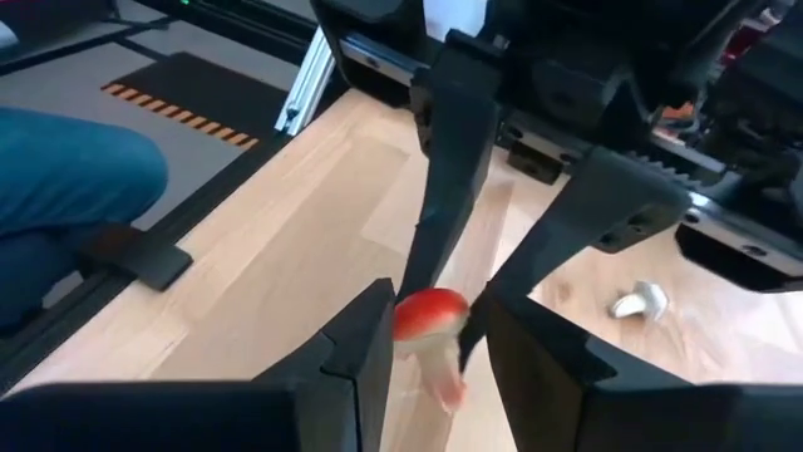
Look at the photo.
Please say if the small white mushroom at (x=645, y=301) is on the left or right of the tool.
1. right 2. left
1. right
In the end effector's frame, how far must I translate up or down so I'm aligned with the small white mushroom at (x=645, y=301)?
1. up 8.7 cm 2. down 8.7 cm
2. down 8.7 cm
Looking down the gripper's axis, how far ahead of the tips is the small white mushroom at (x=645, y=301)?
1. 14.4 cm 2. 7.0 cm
1. 14.4 cm
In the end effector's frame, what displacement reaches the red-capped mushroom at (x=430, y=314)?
left 0.3 cm, down 0.6 cm, forward 0.1 cm
